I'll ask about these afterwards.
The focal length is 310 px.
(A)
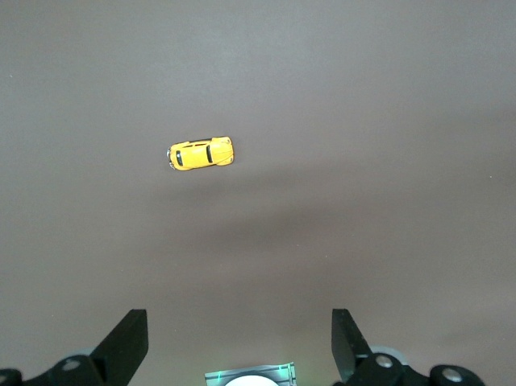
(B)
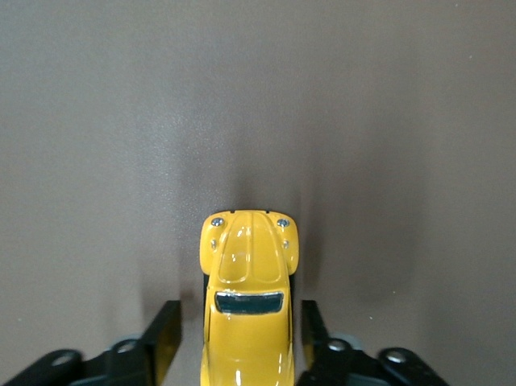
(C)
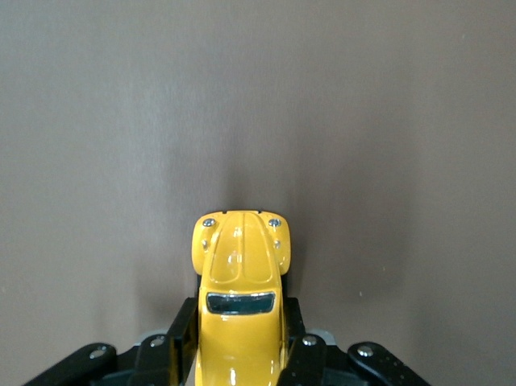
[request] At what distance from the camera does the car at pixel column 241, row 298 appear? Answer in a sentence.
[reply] It's 129 mm away.
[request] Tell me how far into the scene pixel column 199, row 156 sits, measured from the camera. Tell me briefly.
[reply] Depth: 159 mm.
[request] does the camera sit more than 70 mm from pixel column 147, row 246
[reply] yes
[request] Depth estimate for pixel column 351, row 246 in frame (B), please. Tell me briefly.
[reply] Roughly 165 mm.
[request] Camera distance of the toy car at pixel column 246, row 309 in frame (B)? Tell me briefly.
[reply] Around 131 mm.
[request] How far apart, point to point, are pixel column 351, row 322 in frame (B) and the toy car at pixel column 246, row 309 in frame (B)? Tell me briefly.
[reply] roughly 68 mm
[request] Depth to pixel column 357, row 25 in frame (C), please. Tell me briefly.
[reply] Somewhere near 161 mm.
